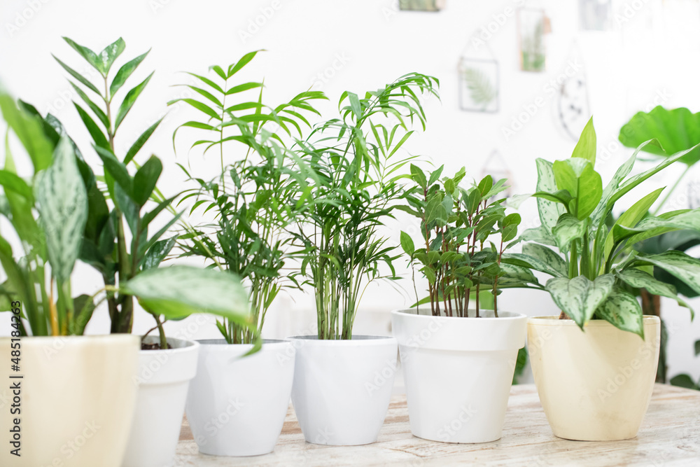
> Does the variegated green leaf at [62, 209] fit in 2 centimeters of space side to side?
no
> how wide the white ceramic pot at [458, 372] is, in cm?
14.3 centimeters
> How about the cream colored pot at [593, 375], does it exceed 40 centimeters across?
no
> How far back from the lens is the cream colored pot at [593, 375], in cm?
93.2 centimeters
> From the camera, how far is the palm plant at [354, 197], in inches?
34.4 inches
